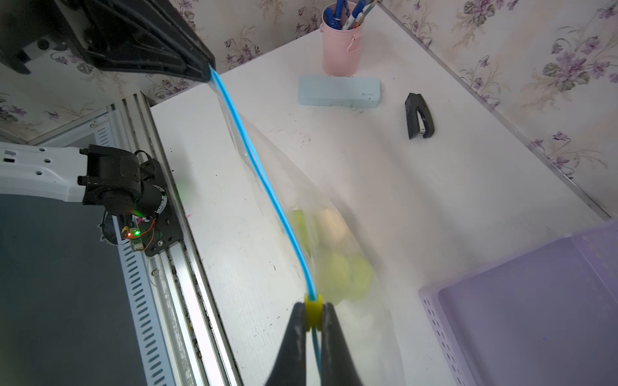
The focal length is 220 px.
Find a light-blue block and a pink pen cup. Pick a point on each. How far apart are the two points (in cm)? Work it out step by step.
Light-blue block: at (323, 90), depth ~ 52.7 cm
Pink pen cup: at (342, 43), depth ~ 49.2 cm
Offset in the image plane ~ 9.4 cm
Depth offset = 52.7 - 49.2 = 3.5 cm
Straight-line distance = sqrt(offset in the image plane**2 + depth offset**2) = sqrt(9.4**2 + 3.5**2) = 10.0 cm
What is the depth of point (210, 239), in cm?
43.1
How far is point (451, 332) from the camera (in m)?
0.353
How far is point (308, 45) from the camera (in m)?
0.617
